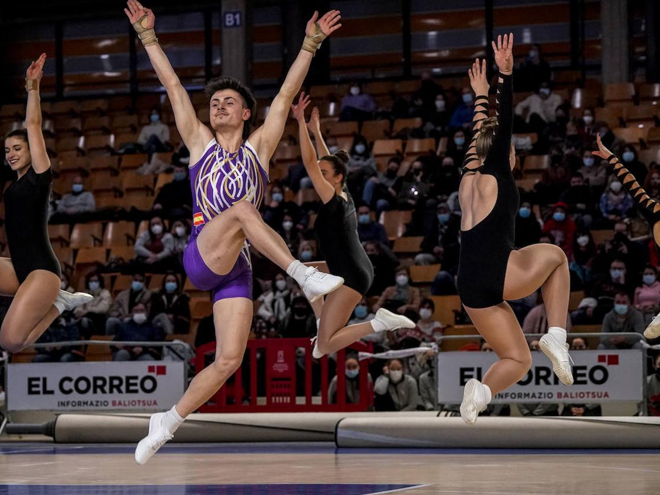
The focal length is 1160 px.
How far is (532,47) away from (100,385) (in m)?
10.4

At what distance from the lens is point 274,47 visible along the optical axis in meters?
23.9

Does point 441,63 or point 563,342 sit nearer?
point 563,342

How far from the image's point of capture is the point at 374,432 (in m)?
10.9

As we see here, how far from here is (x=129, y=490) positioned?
270 inches

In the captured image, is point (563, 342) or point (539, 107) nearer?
point (563, 342)

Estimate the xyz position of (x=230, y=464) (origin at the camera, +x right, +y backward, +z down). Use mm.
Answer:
(-788, -9156, 1709)

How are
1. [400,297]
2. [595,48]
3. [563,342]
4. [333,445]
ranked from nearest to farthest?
[563,342], [333,445], [400,297], [595,48]

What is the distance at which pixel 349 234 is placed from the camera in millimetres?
8295

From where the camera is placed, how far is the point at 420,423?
10788mm

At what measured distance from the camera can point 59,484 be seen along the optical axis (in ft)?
24.2

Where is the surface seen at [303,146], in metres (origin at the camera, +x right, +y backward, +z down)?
(-0.19, -8.18, -0.71)

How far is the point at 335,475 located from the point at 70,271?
34.7 ft

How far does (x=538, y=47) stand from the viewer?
1977 centimetres

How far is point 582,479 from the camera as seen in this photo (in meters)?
7.43

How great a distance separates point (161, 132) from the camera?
20685 mm

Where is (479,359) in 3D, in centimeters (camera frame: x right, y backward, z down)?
(156, -1217, 116)

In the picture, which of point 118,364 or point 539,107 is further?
point 539,107

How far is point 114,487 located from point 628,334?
6.37 m

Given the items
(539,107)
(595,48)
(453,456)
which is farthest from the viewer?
(595,48)

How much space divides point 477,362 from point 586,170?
17.4 feet

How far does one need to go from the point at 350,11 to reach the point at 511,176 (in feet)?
56.9

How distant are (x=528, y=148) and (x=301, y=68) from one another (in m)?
11.8
